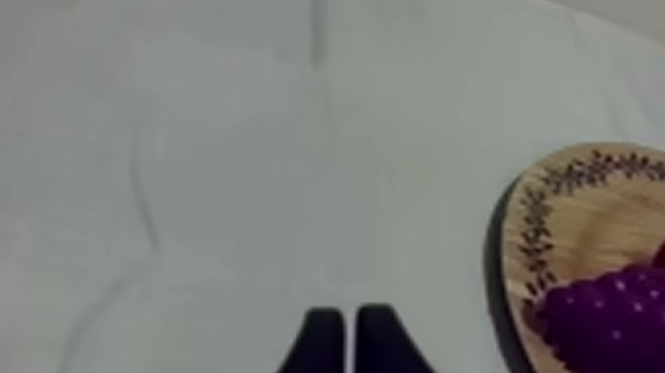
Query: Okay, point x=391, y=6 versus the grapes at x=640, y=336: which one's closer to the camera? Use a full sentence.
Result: Of point x=391, y=6 and the grapes at x=640, y=336, the camera is closer to the grapes at x=640, y=336.
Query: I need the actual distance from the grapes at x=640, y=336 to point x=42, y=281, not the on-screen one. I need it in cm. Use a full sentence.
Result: The distance from the grapes at x=640, y=336 to point x=42, y=281 is 27.6 centimeters.
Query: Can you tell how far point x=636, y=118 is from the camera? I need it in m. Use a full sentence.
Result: Measured from the camera, point x=636, y=118 is 0.570 meters away.
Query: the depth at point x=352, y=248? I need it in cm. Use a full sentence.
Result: The z-distance from the camera to point x=352, y=248 is 38.7 centimeters.
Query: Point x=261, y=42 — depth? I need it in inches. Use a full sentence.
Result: The range from the camera to point x=261, y=42 is 19.5 inches.
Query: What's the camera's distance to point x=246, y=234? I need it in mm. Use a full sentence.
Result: Point x=246, y=234 has a depth from the camera of 376 millimeters.
